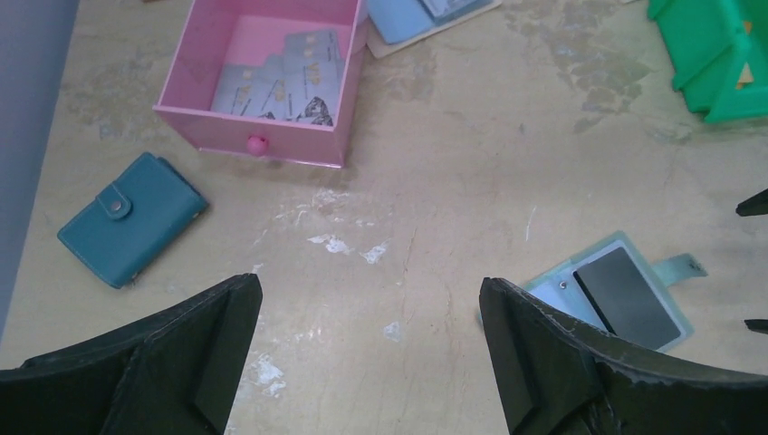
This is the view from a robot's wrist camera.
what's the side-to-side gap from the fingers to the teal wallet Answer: 206 mm left
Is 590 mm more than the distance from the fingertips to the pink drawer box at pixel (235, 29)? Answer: Yes
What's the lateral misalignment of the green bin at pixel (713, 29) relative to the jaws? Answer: 304 mm right
